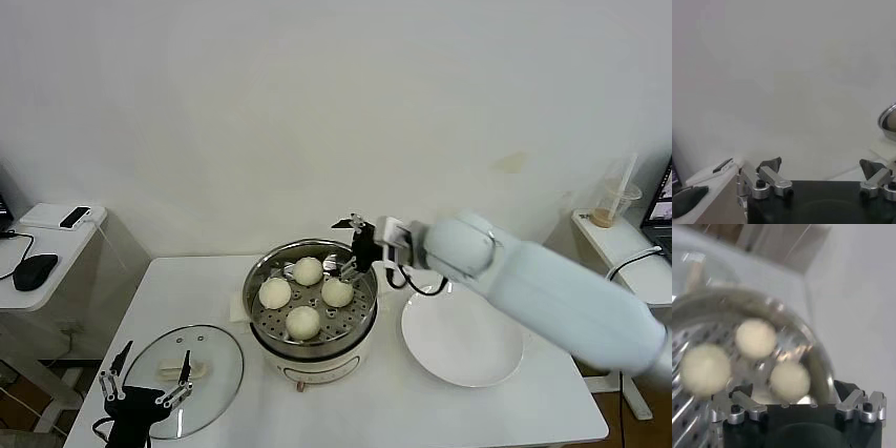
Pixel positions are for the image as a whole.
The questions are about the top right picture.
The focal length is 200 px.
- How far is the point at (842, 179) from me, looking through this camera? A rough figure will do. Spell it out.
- Sixty-seven centimetres
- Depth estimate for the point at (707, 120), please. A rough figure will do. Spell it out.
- Seventy-eight centimetres
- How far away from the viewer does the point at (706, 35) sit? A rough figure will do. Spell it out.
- Seventy-two centimetres
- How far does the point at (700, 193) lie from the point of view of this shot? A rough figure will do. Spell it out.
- Fifty-seven centimetres
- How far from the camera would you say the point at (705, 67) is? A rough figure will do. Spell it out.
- Seventy-five centimetres
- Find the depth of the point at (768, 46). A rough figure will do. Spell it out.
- Sixty-nine centimetres
